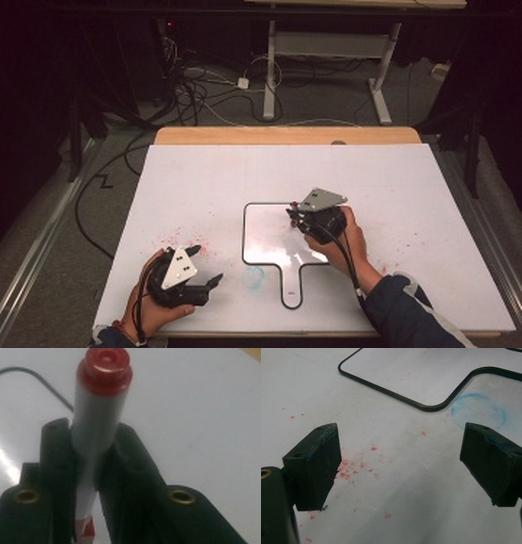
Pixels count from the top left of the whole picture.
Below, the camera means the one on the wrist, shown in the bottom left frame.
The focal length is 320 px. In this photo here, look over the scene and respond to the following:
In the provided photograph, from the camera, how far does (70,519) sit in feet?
0.266

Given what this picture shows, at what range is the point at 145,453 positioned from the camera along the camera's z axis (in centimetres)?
8.9

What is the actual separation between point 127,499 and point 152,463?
1.2 cm

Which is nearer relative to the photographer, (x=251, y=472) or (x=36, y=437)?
(x=36, y=437)

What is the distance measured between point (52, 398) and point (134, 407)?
6.1cm

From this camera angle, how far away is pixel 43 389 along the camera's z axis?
209mm

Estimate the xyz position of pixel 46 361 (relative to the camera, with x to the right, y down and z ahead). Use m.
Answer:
(-0.062, -0.063, 0.230)

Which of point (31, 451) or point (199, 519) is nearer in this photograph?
point (199, 519)

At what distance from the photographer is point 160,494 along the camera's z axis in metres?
0.078

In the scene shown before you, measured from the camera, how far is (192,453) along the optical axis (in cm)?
23.1

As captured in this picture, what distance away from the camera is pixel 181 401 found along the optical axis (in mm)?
260

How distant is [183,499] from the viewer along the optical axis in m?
0.079

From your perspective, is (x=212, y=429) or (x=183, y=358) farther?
(x=183, y=358)

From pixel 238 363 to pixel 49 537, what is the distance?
30.0cm

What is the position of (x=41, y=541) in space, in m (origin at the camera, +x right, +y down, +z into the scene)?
(-0.017, 0.018, 0.059)

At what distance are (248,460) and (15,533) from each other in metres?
0.214

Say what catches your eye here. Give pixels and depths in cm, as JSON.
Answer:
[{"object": "red-capped marker", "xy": [93, 426], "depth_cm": 8.2}]

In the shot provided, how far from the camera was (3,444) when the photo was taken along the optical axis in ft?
0.566
